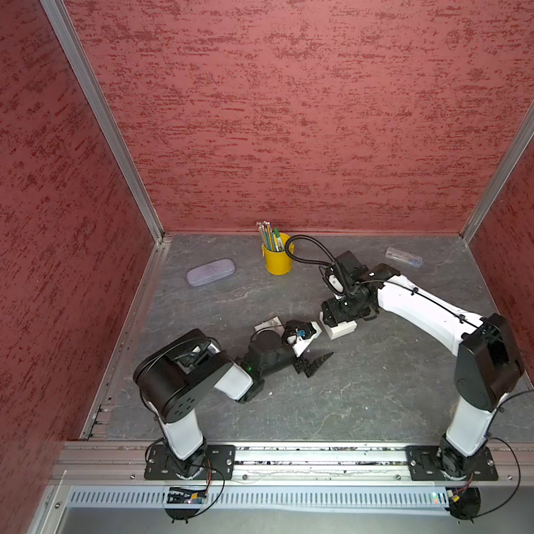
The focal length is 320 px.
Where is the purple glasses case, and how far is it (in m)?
(209, 271), 1.074 m
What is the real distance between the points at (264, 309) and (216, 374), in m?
0.532
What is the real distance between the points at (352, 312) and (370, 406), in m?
0.279
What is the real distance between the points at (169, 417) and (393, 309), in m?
0.417
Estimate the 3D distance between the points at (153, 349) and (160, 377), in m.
0.514
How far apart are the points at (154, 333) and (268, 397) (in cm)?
39.9
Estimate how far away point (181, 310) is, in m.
1.025
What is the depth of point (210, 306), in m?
1.029
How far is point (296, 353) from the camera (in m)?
0.794
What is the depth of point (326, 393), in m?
0.865
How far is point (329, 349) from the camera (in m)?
0.942
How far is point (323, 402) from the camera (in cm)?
85.1
